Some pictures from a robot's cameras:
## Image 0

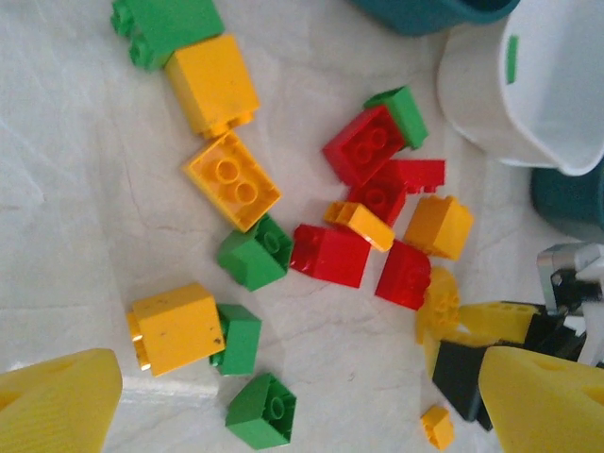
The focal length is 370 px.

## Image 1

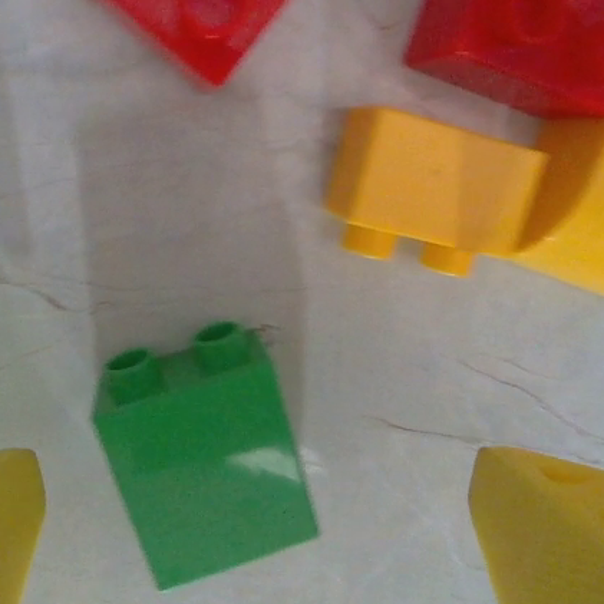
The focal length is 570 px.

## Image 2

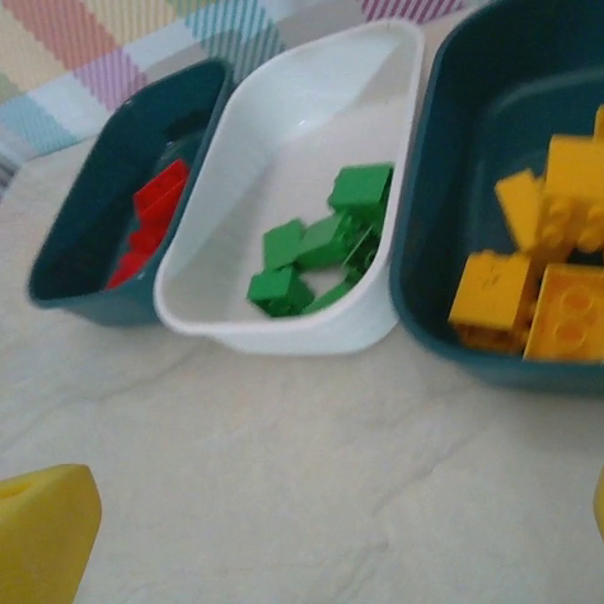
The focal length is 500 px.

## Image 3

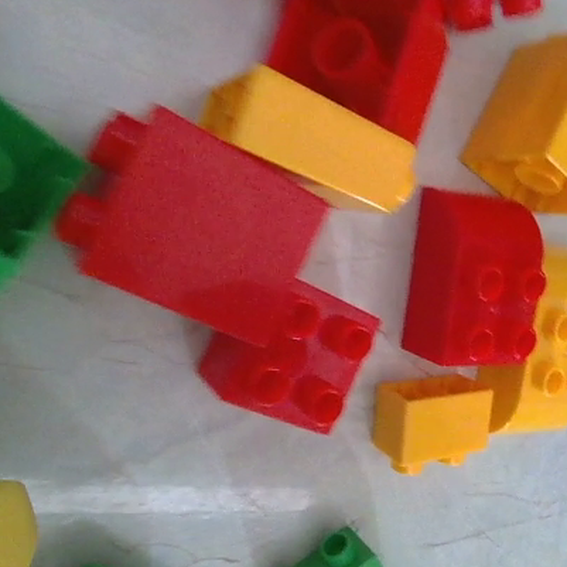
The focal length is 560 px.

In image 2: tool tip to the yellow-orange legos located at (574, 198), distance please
approx 17.9 centimeters
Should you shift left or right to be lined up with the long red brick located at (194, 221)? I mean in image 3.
I'm going with left.
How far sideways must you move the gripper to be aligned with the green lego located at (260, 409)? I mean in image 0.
About 2.3 centimeters left.
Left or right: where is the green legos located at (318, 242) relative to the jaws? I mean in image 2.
That's left.
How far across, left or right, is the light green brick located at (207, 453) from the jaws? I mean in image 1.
0.8 centimeters left or so.
